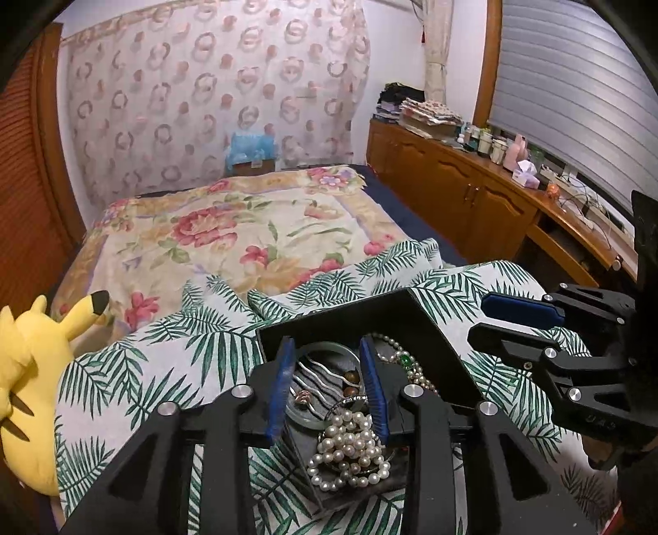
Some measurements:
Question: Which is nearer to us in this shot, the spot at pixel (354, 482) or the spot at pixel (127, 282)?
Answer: the spot at pixel (354, 482)

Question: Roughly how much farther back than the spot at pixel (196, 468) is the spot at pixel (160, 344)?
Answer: ~0.073 m

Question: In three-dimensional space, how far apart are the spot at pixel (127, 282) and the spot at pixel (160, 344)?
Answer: ~0.603 m

